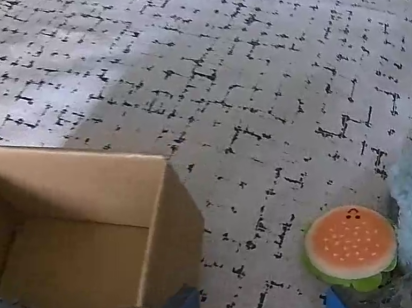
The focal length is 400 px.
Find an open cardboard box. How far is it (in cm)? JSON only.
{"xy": [54, 184], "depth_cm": 21.8}
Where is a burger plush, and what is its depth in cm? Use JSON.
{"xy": [349, 245], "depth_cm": 24.0}
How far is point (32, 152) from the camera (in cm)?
19.0
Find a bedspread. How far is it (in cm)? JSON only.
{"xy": [242, 29], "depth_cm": 37.1}
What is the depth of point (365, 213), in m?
0.249
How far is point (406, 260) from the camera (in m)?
0.232
